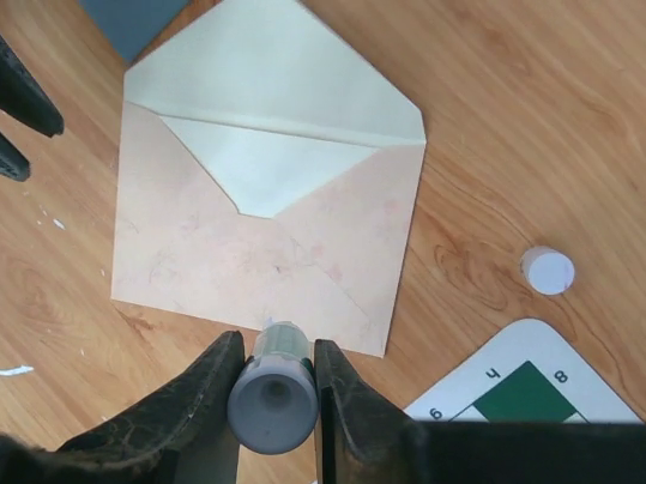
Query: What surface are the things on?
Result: They are on a light brown surface with a wood grain.
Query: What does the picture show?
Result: A black gripper holds a small grey cylindrical object, with an open pale envelope, a small white cap and a white card with a green patch below it.
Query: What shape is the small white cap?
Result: It is a short cylinder with a round top.
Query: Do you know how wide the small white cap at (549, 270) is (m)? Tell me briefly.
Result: Around 0.022 m across.
